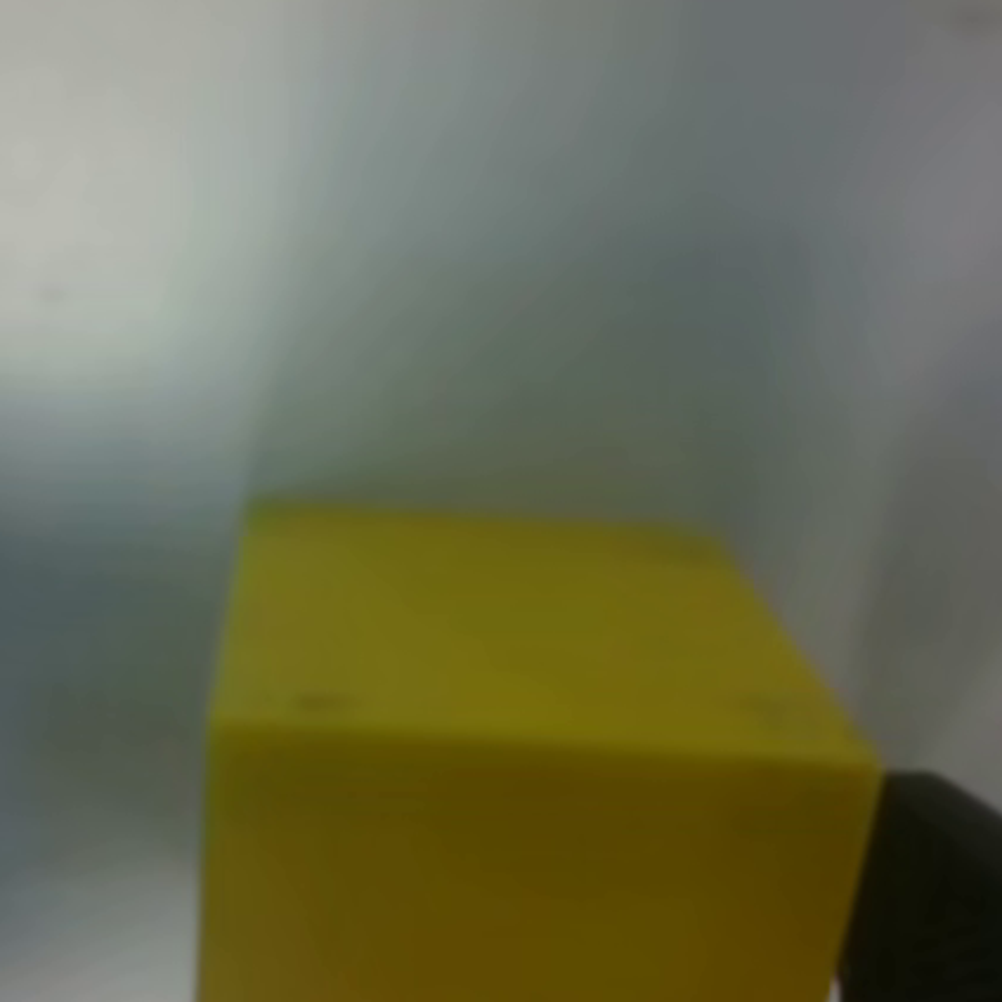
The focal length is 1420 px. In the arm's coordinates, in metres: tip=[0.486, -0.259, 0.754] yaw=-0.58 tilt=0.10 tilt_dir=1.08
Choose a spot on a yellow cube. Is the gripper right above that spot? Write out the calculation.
Yellow cube: at (525, 783)
Where the gripper would land: (350, 873)
Gap right in the image ~ 0.012 m
Gap up in the image ~ 0.017 m
Image right, in the arm's axes = (cos(yaw), sin(yaw)) = (cos(-0.58), sin(-0.58)) = (0.836, -0.548)
Image up, in the arm's axes = (-sin(yaw), cos(yaw)) = (0.548, 0.836)
Move = gap right * image right + gap up * image up = 0.012 * (0.836, -0.548) + 0.017 * (0.548, 0.836) = (0.019, 0.008) m
Goal = tip + move = (0.486, -0.259) + (0.019, 0.008) = (0.505, -0.251) m
Length of the move = sqrt(0.019**2 + 0.008**2) = 0.021 m
Lined up (within 0.02 m)? 0.021 >= 0.02, so no
